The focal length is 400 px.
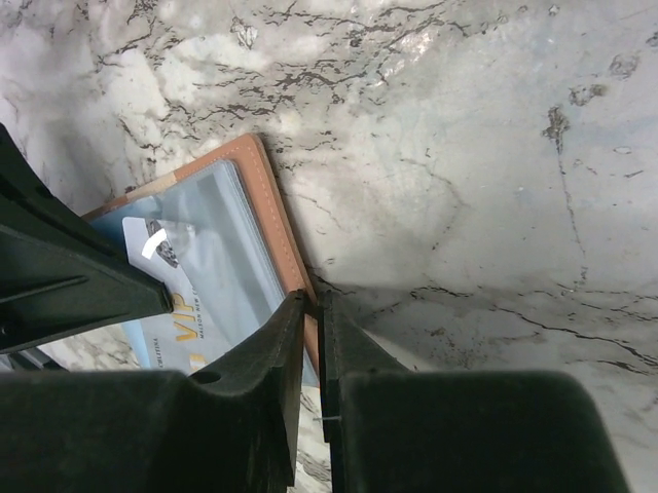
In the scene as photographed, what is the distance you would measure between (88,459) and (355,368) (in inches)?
2.18

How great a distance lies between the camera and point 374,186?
12.4 cm

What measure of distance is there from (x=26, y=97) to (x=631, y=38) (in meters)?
0.292

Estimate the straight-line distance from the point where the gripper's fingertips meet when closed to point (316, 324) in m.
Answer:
0.009

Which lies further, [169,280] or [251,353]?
[169,280]

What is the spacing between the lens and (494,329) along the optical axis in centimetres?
11.9

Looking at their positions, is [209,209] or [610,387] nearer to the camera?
[610,387]

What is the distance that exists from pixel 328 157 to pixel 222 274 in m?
0.072

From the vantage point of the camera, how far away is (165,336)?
0.684 feet

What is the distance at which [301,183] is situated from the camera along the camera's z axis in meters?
0.140

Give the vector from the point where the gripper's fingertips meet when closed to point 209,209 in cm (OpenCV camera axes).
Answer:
(-4.3, -3.6, 1.2)

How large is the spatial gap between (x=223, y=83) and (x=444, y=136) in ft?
0.275

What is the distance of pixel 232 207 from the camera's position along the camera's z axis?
0.506 feet

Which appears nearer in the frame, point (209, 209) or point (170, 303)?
point (209, 209)

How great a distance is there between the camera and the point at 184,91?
0.157m

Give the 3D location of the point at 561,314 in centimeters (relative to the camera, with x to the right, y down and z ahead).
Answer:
(6.1, 1.7, 10.6)

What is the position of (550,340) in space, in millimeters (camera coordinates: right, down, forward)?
(60, 25, 110)

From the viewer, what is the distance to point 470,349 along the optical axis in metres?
0.126

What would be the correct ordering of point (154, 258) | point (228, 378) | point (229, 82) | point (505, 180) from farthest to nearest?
point (154, 258) > point (229, 82) > point (505, 180) > point (228, 378)

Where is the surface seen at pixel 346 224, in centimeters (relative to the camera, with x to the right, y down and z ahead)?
(0.5, -0.8, 13.6)

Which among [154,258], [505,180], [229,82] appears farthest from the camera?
[154,258]

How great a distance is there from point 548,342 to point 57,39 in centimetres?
24.9

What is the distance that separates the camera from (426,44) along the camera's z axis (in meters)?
0.101

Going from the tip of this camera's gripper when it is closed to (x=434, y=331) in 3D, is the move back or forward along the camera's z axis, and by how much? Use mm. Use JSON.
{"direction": "back", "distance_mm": 18}

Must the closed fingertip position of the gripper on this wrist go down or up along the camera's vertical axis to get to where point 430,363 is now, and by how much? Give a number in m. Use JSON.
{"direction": "down", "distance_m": 0.019}

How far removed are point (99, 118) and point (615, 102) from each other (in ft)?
0.702

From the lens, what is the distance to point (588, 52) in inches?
3.29
